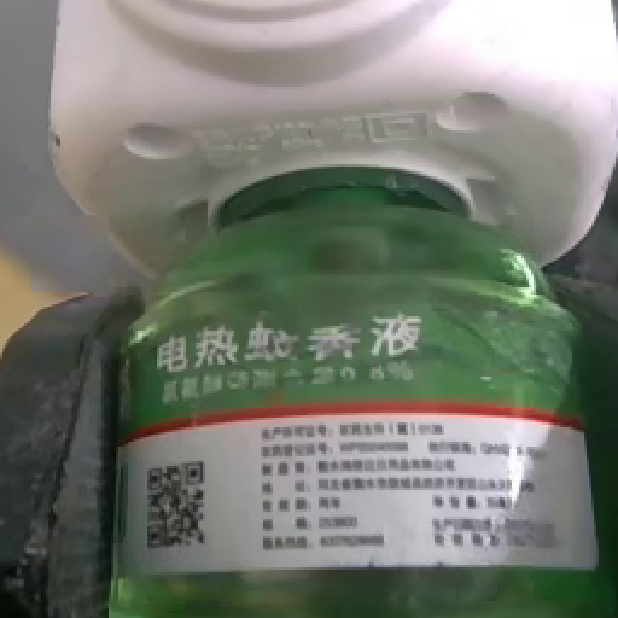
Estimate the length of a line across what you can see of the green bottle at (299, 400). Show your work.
Physical size ≈ 3.6 cm
Endpoints: (122, 402), (578, 398)
Apparent size = √((578 − 122)² + (402 − 398)²) = 456 px
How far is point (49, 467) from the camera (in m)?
0.065
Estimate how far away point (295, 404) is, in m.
0.070
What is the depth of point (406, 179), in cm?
8.3
